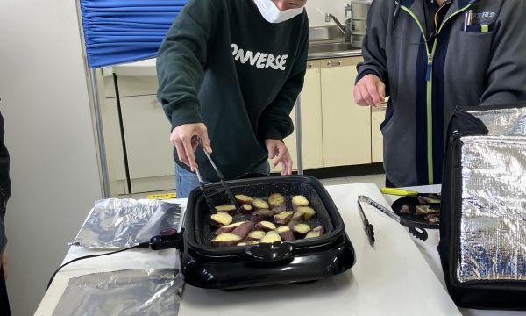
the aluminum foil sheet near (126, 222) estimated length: 0.28m
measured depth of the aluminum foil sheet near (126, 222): 2.22m
